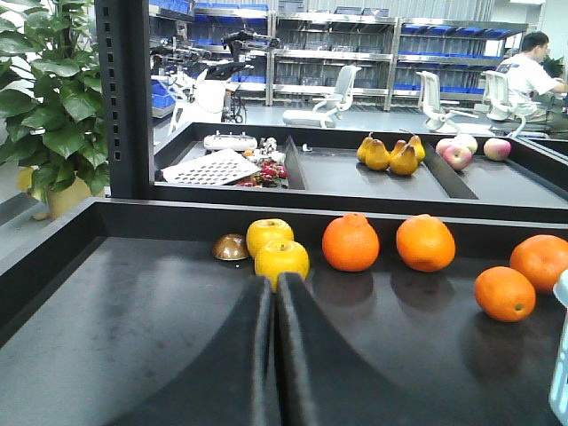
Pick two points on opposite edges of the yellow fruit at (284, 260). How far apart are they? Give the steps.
Physical span ≈ 8.5 cm
Edge pixels: (255, 273), (307, 251)
Span in the image = sqrt((307 - 255)^2 + (273 - 251)^2) = 56 px
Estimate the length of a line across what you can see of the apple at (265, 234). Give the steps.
Physical span ≈ 7.9 cm
Edge pixels: (246, 243), (288, 224)
Span in the image = sqrt((288 - 246)^2 + (243 - 224)^2) = 46 px
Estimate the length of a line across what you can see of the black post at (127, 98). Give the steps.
Physical span ≈ 8.0 cm
Edge pixels: (104, 99), (150, 98)
Span in the image = sqrt((150 - 104)^2 + (99 - 98)^2) = 46 px
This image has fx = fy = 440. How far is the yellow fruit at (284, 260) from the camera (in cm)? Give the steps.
Distance = focal length * physical span / span in the image = 440 * 8.5 / 56 = 66.8 cm
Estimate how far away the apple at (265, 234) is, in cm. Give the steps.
Distance = focal length * physical span / span in the image = 440 * 7.9 / 46 = 75.6 cm
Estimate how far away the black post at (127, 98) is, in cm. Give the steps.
Distance = focal length * physical span / span in the image = 440 * 8.0 / 46 = 76.5 cm
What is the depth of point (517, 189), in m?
1.22
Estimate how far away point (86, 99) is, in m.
2.09
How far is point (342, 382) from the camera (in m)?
0.07
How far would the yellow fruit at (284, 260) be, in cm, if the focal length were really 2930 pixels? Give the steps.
Distance = focal length * physical span / span in the image = 2930 * 8.5 / 56 = 444.7 cm
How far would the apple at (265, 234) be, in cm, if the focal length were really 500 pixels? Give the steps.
Distance = focal length * physical span / span in the image = 500 * 7.9 / 46 = 85.9 cm
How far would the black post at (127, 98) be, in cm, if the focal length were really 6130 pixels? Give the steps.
Distance = focal length * physical span / span in the image = 6130 * 8.0 / 46 = 1066.1 cm
